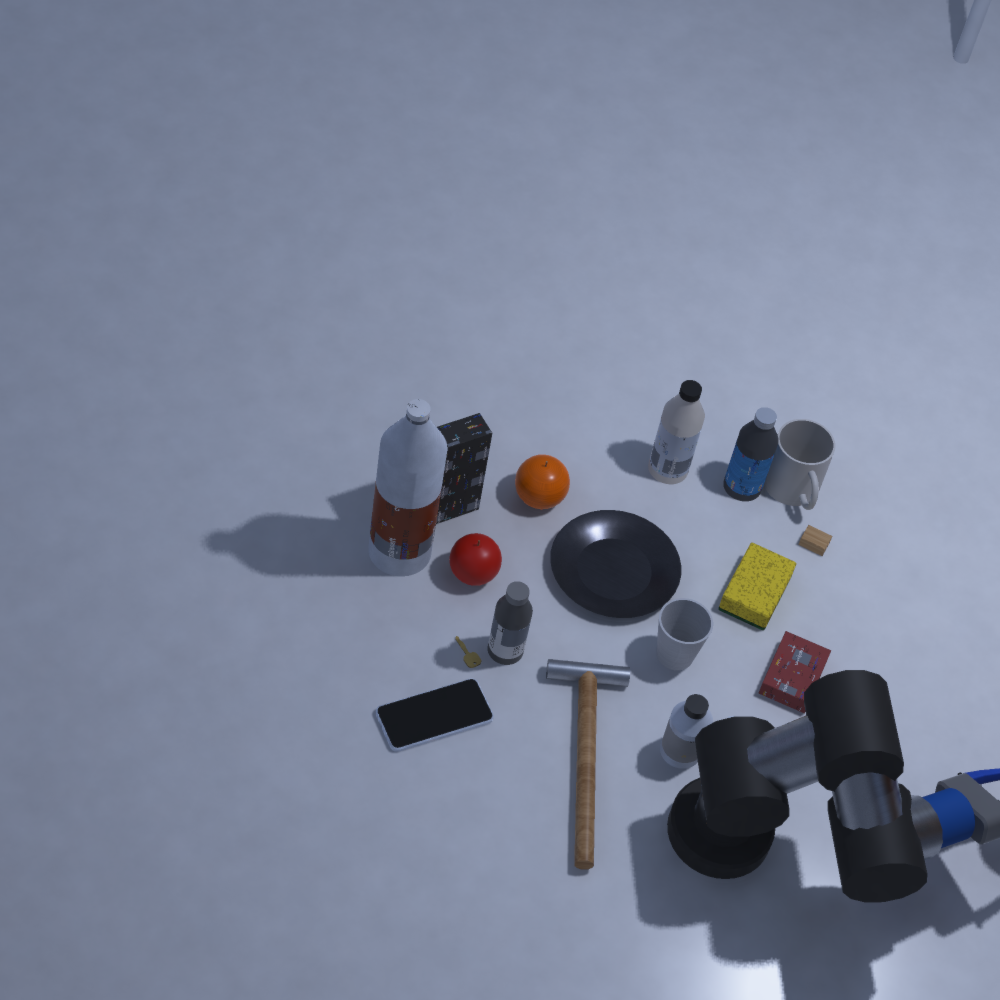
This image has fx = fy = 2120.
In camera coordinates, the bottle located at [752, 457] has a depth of 2.99m.
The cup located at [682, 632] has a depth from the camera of 2.89m.
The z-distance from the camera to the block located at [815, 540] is 3.02m.
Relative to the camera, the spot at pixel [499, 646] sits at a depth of 2.82m.
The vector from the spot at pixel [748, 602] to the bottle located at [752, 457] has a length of 0.21m.
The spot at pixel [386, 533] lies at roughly 2.85m from the camera.
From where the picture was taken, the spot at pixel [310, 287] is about 3.22m away.
